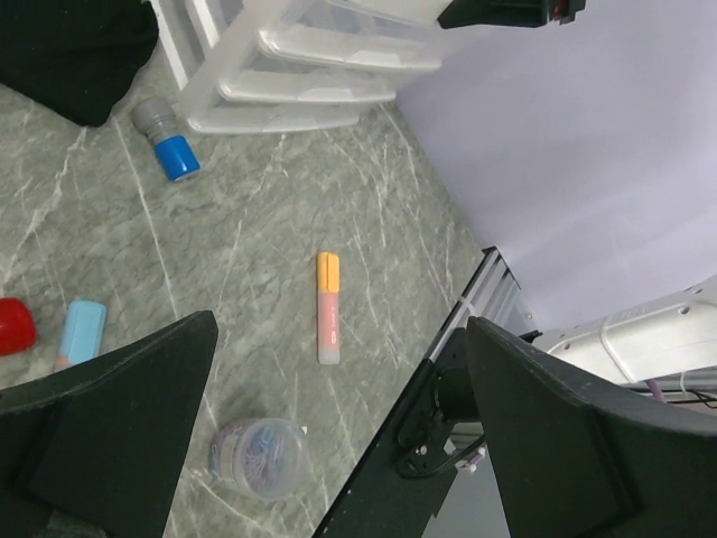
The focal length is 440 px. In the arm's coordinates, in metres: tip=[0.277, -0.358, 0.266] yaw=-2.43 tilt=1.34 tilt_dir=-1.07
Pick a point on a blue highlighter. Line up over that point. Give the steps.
Blue highlighter: at (81, 342)
Spot straight below the gripper: (124, 386)
Gap right in the picture ≈ -0.038 m
Gap up in the picture ≈ 0.025 m
Picture right, in the arm's axes = (cos(yaw), sin(yaw)) = (cos(-2.43), sin(-2.43)) = (-0.757, -0.653)
Picture up, in the arm's axes = (-sin(yaw), cos(yaw)) = (0.653, -0.757)
Move = gap right × picture right + gap up × picture up = -0.038 × (-0.757, -0.653) + 0.025 × (0.653, -0.757) = (0.045, 0.006) m
New position = tip + move = (0.277, -0.358) + (0.045, 0.006) = (0.322, -0.352) m
Distance to move = √(0.045² + 0.006²) = 0.045 m
Lined up before the move (within 0.02 m)? 0.045 ≥ 0.02, so no
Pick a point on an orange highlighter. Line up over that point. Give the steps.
Orange highlighter: at (327, 260)
Spot straight below the gripper: (124, 386)
Gap right in the picture ≈ 0.167 m
Gap up in the picture ≈ 0.145 m
Picture right, in the arm's axes = (cos(yaw), sin(yaw)) = (cos(-2.43), sin(-2.43)) = (-0.757, -0.653)
Picture up, in the arm's axes = (-sin(yaw), cos(yaw)) = (0.653, -0.757)
Move = gap right × picture right + gap up × picture up = 0.167 × (-0.757, -0.653) + 0.145 × (0.653, -0.757) = (-0.032, -0.219) m
New position = tip + move = (0.277, -0.358) + (-0.032, -0.219) = (0.245, -0.577) m
Distance to move = √((-0.032)² + (-0.219)²) = 0.221 m
Lined up before the move (within 0.02 m)? 0.221 ≥ 0.02, so no
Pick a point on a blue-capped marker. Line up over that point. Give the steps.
Blue-capped marker: at (152, 117)
Spot straight below the gripper: (124, 386)
Gap right in the picture ≈ -0.030 m (as if seen from straight overhead; perspective puts the point's pixel right of the landing spot)
Gap up in the picture ≈ 0.212 m
Picture right, in the arm's axes = (cos(yaw), sin(yaw)) = (cos(-2.43), sin(-2.43)) = (-0.757, -0.653)
Picture up, in the arm's axes = (-sin(yaw), cos(yaw)) = (0.653, -0.757)
Move = gap right × picture right + gap up × picture up = -0.030 × (-0.757, -0.653) + 0.212 × (0.653, -0.757) = (0.161, -0.141) m
New position = tip + move = (0.277, -0.358) + (0.161, -0.141) = (0.438, -0.499) m
Distance to move = √(0.161² + (-0.141)²) = 0.214 m
Lined up before the move (within 0.02 m)? 0.214 ≥ 0.02, so no
